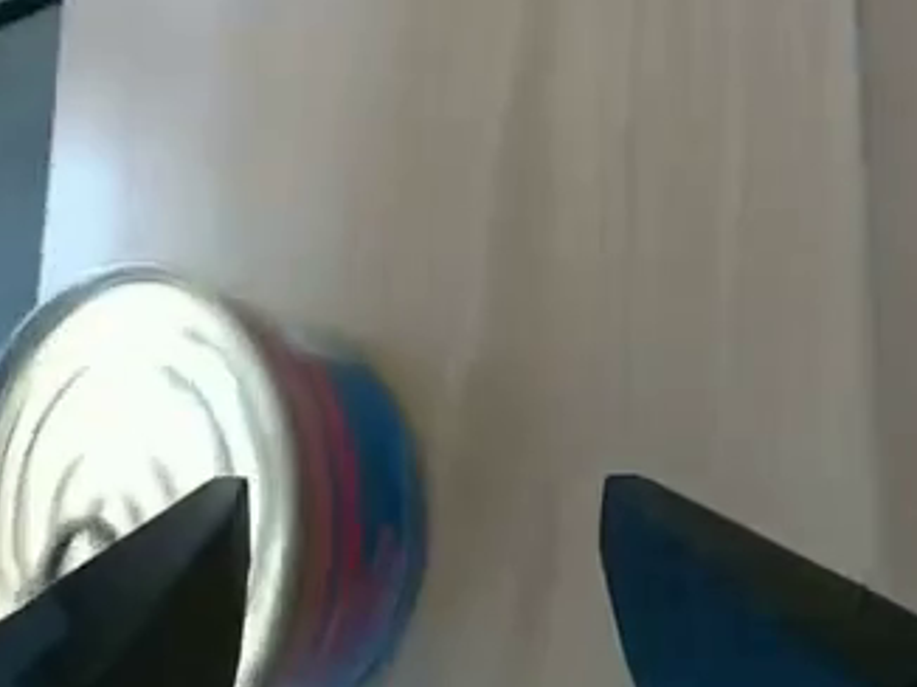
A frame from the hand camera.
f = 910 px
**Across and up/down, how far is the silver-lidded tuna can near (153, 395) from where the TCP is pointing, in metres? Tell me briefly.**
Roughly 0.043 m to the left and 0.000 m up.

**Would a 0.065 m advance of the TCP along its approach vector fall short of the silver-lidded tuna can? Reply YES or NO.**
NO

